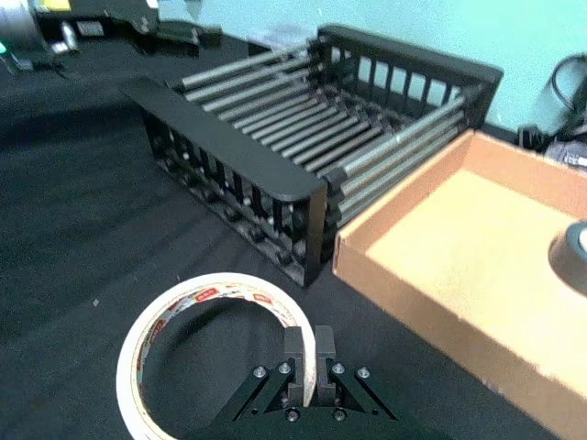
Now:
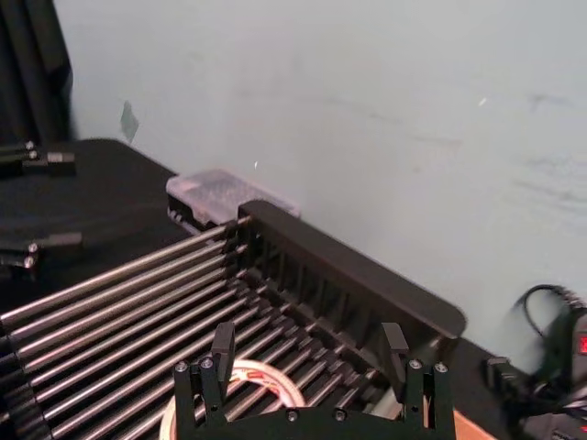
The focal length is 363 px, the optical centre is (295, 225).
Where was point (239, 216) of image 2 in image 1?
[319, 36]
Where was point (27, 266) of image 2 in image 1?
[195, 44]
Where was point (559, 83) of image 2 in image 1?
out of view
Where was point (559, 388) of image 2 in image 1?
[572, 128]
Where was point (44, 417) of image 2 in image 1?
hidden
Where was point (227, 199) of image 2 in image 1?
[299, 40]
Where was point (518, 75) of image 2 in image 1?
out of view
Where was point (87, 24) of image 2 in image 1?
out of view
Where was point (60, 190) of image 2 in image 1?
hidden
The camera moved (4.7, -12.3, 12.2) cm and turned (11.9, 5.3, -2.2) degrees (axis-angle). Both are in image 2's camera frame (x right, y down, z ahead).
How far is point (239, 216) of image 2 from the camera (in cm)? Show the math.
In image 1: (319, 36)
Lens distortion: small
Corrected for the turn = (319, 36) rotated by (-11.9, -5.3, 2.2) degrees = (290, 124)
Disparity in y = 124 - 216 = -92 px
Pixels from centre = 124 - 225 = -101 px
Depth = (focal length × move down - pixels from centre × move ahead) / disparity = (363 × (-12.3) - (-101) × 12.2) / (-92) = (-4464.9 - (-1232.2)) / (-92) = -3232.7 / (-92) = 35.1 cm
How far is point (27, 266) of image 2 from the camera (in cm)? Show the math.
In image 1: (195, 44)
Lens distortion: small
Corrected for the turn = (195, 44) rotated by (-11.9, -5.3, 2.2) degrees = (173, 123)
Disparity in x = 173 - 27 = 146 px
Pixels from centre = 173 - 295 = -122 px
Depth = (focal length × move right - pixels from centre × move ahead) / disparity = (363 × 4.7 - (-122) × 12.2) / 146 = (1706.1 - (-1488.4)) / 146 = 3194.5 / 146 = 21.9 cm
